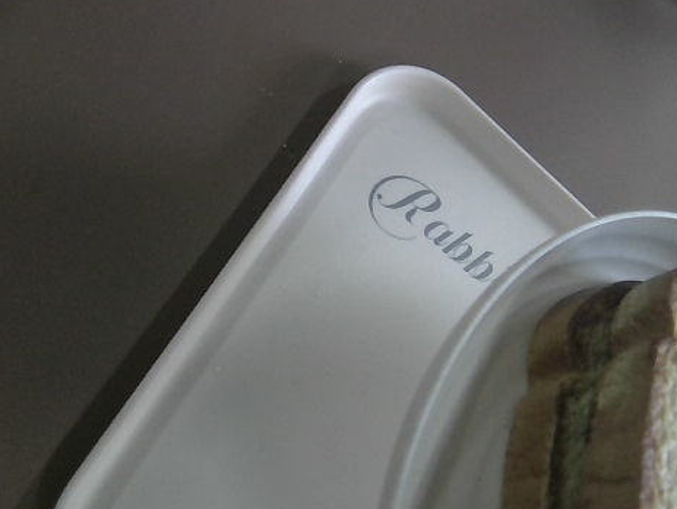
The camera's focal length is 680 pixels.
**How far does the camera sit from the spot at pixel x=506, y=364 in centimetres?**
19.3 cm

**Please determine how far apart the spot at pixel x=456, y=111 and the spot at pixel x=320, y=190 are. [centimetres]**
6.8 cm

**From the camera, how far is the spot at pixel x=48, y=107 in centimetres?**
20.4 cm

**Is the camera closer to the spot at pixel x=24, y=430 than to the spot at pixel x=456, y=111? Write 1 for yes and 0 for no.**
1

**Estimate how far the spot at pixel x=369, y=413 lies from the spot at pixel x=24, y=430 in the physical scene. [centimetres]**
10.8 cm

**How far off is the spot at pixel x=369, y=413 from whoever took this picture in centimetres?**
23.2 cm

